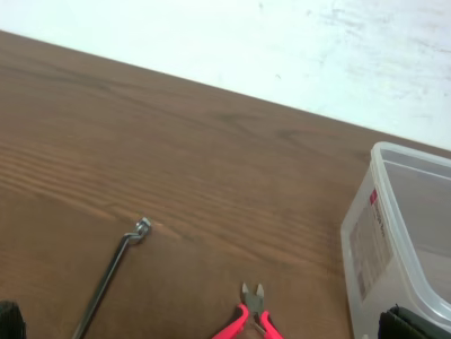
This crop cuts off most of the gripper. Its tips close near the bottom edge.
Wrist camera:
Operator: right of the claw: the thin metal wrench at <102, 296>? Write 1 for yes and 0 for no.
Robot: 0
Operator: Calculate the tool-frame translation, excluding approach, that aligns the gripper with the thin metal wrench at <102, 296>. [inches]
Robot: It's 2.9 in to the left and 4.5 in down.
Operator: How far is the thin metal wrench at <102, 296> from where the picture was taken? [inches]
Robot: I'd say 10.7 in.
